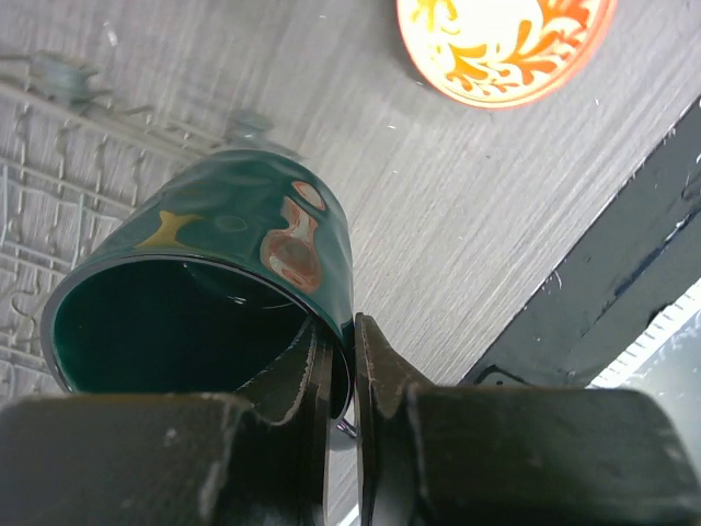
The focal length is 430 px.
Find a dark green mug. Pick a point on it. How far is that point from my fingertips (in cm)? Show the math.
Where the fingertips would meet: at (341, 318), depth ~ 14.9 cm
Dark green mug: at (208, 282), depth ~ 19.5 cm
Forward = object depth - fingertip depth = 19.5 - 14.9 = 4.6 cm
Right of the fingertips ~ -6.1 cm
Down from the fingertips ~ -1.1 cm
Distance = sqrt(forward**2 + right**2 + down**2) = sqrt(4.6**2 + (-6.1)**2 + (-1.1)**2) = 7.7 cm
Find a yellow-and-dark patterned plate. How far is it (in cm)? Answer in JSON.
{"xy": [493, 54], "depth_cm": 27.2}
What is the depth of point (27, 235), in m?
0.355
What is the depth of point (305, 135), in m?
0.315
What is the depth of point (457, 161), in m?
0.319
